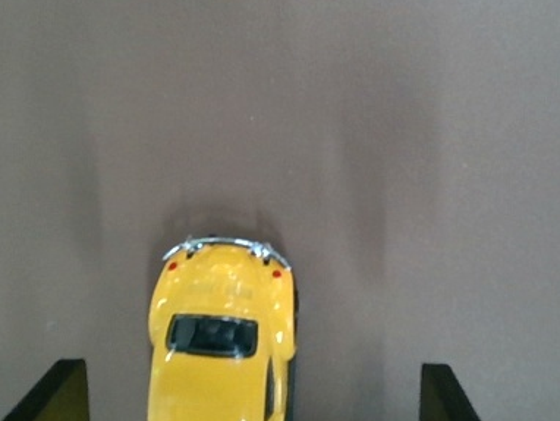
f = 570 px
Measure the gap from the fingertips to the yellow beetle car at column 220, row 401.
about 0.5 inches
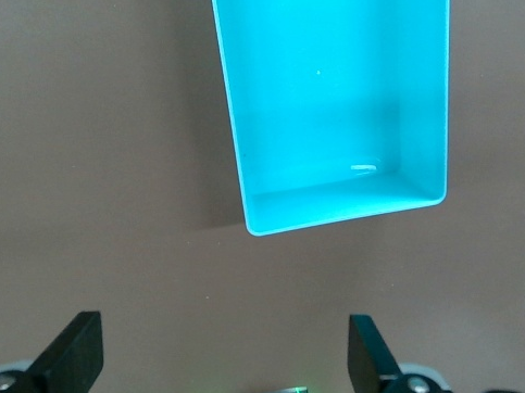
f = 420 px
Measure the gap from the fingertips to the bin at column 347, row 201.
about 14.7 inches
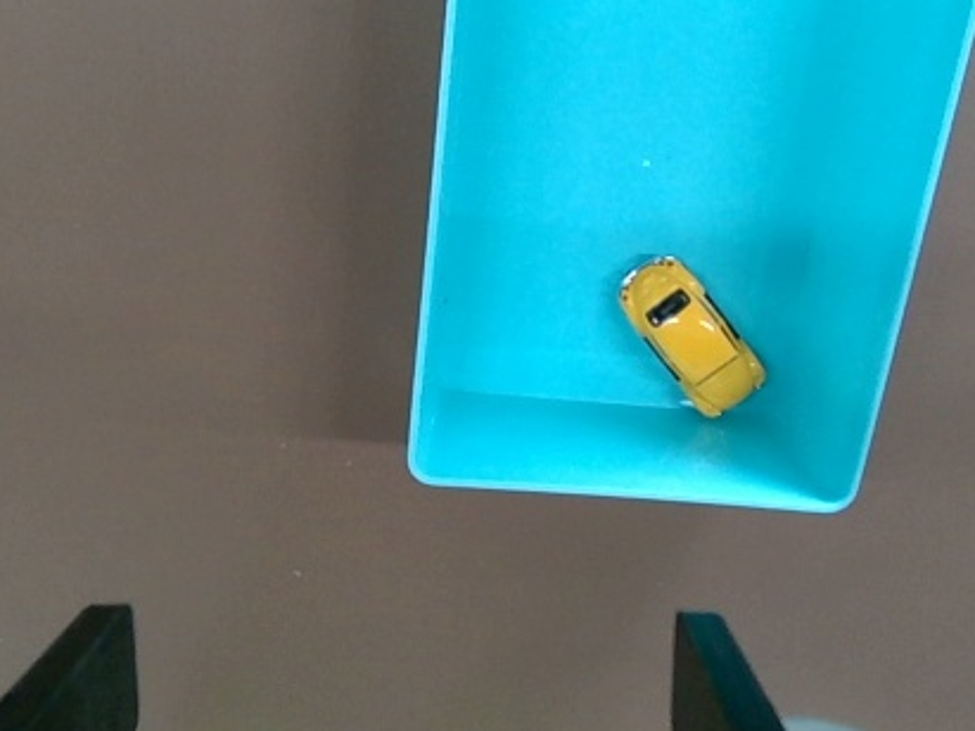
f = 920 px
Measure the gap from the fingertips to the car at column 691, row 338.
about 15.5 inches
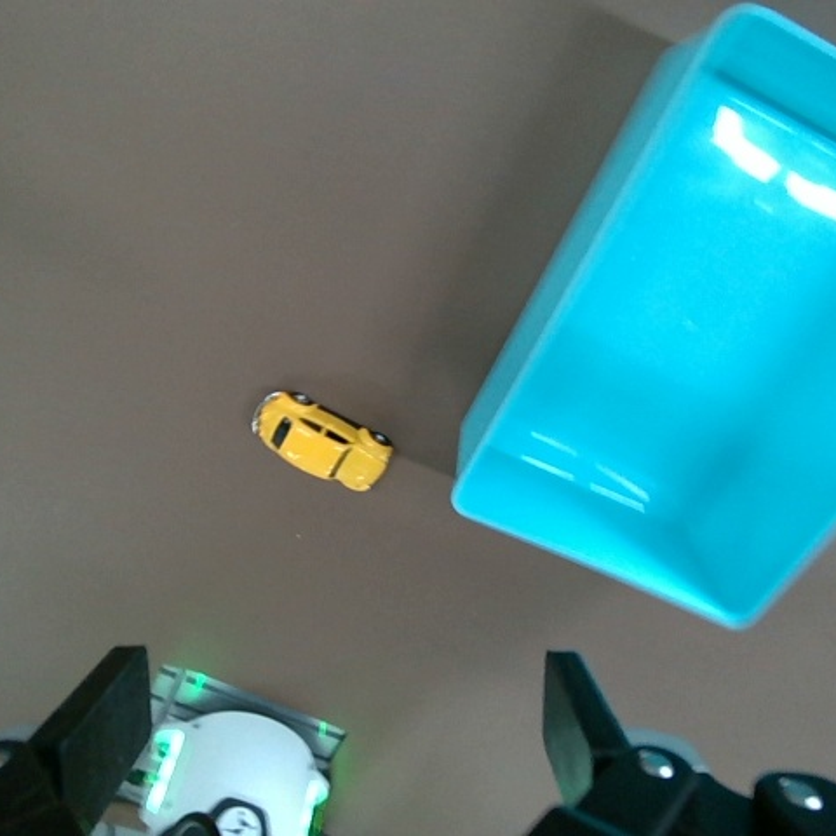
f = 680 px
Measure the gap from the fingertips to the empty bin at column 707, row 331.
about 16.8 inches
